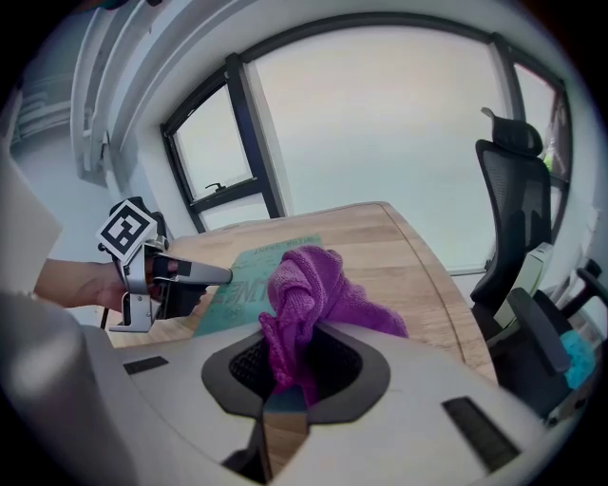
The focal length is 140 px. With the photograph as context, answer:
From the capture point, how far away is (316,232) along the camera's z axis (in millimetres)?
369

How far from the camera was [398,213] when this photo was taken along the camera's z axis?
1.170ft

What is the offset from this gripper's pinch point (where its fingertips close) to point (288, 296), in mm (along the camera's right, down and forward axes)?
(-2, -23, -21)

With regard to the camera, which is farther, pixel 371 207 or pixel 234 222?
pixel 234 222

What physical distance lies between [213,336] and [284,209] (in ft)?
3.126

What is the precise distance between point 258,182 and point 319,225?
0.628m

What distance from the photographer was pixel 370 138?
613 mm

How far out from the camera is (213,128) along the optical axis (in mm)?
751

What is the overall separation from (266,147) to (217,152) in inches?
17.53

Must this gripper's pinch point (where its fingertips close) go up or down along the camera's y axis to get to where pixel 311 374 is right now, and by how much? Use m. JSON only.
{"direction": "down", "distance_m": 0.041}

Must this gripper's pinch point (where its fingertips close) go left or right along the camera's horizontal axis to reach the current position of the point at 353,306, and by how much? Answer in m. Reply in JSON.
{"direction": "right", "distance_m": 0.042}

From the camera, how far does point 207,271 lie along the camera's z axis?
0.578 ft

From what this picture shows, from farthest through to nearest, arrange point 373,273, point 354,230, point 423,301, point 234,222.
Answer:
point 234,222, point 354,230, point 373,273, point 423,301

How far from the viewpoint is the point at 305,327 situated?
83 mm

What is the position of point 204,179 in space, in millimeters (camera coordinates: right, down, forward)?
(-849, -584, 1020)

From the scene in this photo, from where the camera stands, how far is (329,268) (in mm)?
97

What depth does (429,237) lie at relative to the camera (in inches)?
30.44

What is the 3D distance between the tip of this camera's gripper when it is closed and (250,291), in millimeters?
97

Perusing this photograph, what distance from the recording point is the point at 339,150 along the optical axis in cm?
69.4

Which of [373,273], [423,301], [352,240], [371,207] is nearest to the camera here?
[423,301]

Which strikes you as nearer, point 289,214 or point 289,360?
point 289,360

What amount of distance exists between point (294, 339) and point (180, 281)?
0.167 meters

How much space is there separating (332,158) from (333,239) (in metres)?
0.649

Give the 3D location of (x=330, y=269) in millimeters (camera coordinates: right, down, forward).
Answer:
(18, 15, 97)

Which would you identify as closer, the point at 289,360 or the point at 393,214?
the point at 289,360

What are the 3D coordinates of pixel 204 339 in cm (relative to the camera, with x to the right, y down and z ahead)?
(-5.3, 4.9, 6.0)

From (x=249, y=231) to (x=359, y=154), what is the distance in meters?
0.699
